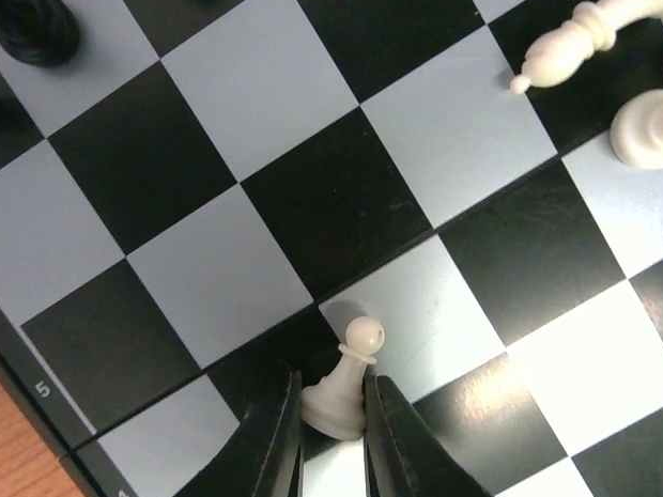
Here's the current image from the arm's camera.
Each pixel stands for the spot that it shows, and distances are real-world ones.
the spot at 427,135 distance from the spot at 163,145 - 5.8 centimeters
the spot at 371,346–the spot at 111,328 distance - 6.1 centimeters
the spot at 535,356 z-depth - 9.6 centimeters
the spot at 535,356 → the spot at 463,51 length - 7.0 centimeters
